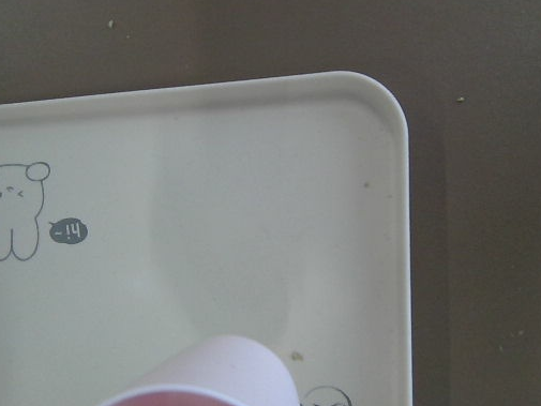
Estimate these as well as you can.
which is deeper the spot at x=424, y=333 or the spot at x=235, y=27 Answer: spot at x=235, y=27
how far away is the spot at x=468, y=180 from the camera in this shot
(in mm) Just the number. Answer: 237
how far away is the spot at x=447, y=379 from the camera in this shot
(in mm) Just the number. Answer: 236
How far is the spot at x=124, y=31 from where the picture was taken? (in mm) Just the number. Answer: 299
